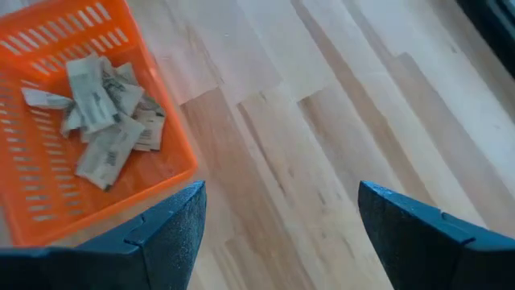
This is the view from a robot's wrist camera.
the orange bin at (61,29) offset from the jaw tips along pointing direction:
11.6 centimetres
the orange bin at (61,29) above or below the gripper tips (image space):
Above
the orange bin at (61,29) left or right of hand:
Left
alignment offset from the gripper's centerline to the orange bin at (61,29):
Left by 16.1 centimetres, up by 7.0 centimetres
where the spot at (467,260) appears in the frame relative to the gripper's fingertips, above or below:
Below
